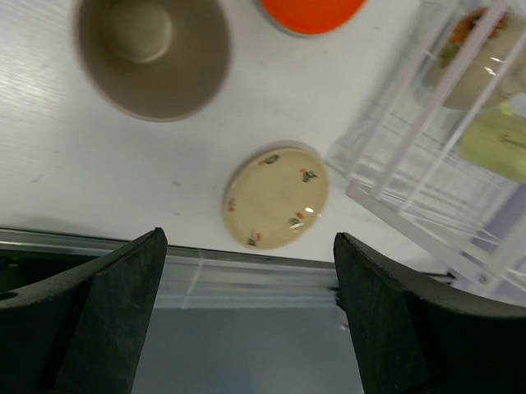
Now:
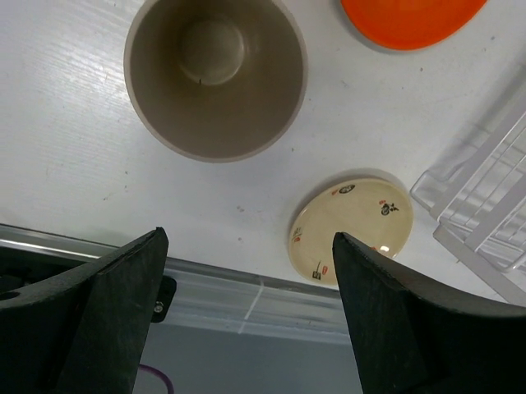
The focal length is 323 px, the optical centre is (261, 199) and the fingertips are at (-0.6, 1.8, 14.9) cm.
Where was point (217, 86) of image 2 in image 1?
[146, 63]
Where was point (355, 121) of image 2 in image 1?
[274, 97]
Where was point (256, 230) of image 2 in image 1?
[193, 203]
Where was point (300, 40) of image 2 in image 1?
[226, 19]
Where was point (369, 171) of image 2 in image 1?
[289, 143]
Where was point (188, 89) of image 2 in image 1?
[119, 65]
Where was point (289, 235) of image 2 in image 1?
[224, 206]
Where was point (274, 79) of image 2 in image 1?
[203, 52]
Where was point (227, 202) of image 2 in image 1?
[163, 176]
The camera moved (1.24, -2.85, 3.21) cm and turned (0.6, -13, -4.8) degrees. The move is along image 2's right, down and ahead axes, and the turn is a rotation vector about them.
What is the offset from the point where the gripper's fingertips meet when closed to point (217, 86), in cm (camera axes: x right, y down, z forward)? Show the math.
Match in image 1: (146, 63)
Lens distortion: small
Corrected for the turn = (146, 63) rotated by (-0.6, 13, 4.8) degrees = (235, 68)
Shift in x = 235 - 217 = 18 px
Pixels from centre = 235 - 261 = -26 px
Depth = (focal length * move right - pixels from centre * move ahead) / shift = (323 * 1.24 - (-26) * 3.21) / 18 = (400.52 - (-83.46)) / 18 = 483.98 / 18 = 26.9 cm
Right of the camera = (x - centre x) * depth / focal length = (217 - 261) * 26.9 / 323 = -3.7 cm
Down from the camera = (y - centre y) * depth / focal length = (86 - 199) * 26.9 / 323 = -9.4 cm
Offset = (right, down, depth) - fingertips = (-3.7, -9.4, 26.9) - (-0.6, 1.8, 14.9) = (-3.1, -11.2, 12.0) cm
Between the fingers? no
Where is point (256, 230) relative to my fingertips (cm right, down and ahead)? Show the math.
Match in image 1: (193, 203)
Lens distortion: small
Corrected for the turn = (193, 203) rotated by (-0.6, 13, 4.8) degrees = (267, 204)
Shift in y = 204 - 230 = -26 px
Pixels from centre = 204 - 199 = 5 px
Depth = (focal length * move down - pixels from centre * move ahead) / shift = (323 * (-2.85) - 5 * 3.21) / (-26) = (-920.55 - 16.05) / (-26) = -936.6 / (-26) = 36.0 cm
Right of the camera = (x - centre x) * depth / focal length = (256 - 261) * 36.0 / 323 = -0.6 cm
Down from the camera = (y - centre y) * depth / focal length = (230 - 199) * 36.0 / 323 = 3.5 cm
Offset = (right, down, depth) - fingertips = (-0.6, 3.5, 36.0) - (-0.6, 1.8, 14.9) = (0.0, 1.7, 21.1) cm
Between the fingers? no
